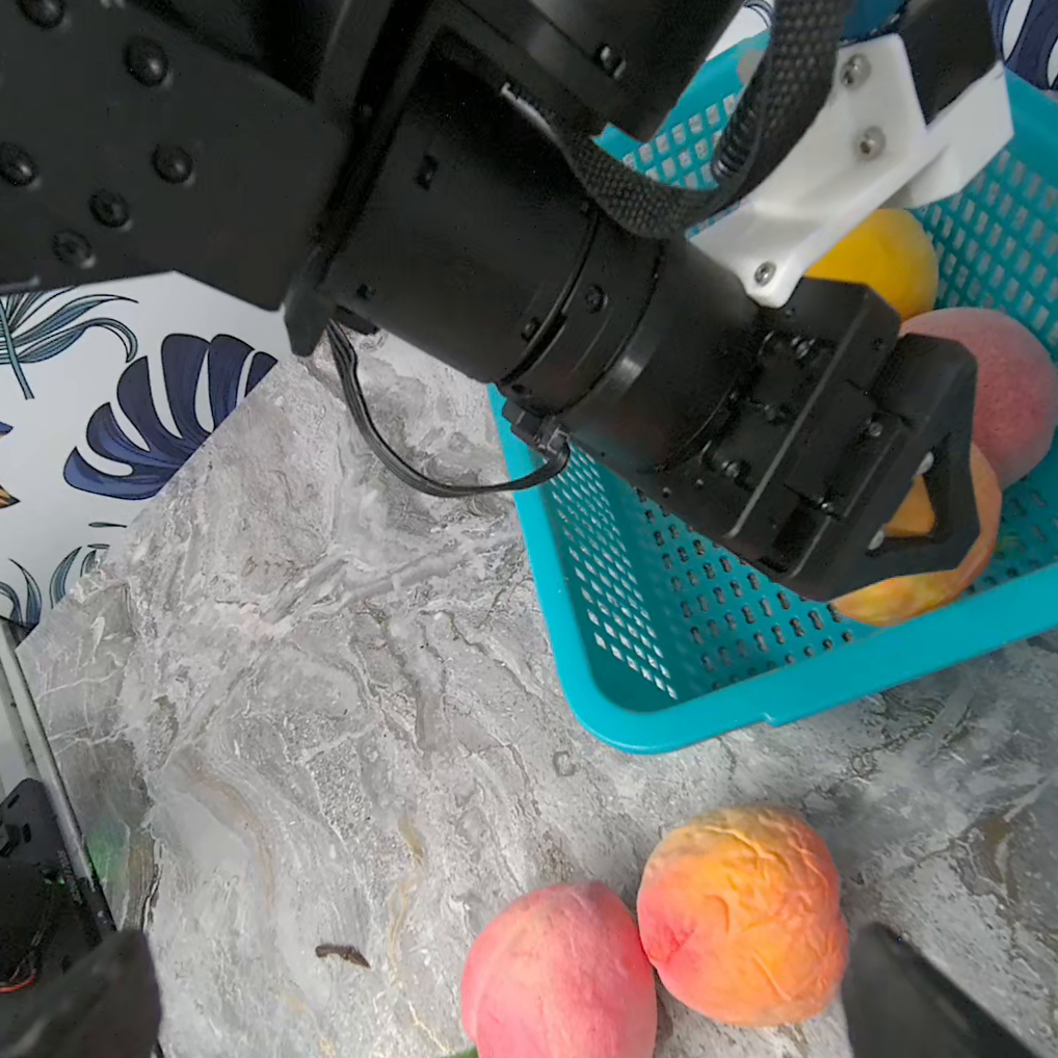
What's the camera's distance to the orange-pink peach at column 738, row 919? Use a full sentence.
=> The z-distance from the camera to the orange-pink peach at column 738, row 919 is 23.3 centimetres.
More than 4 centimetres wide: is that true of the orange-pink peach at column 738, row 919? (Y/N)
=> Y.
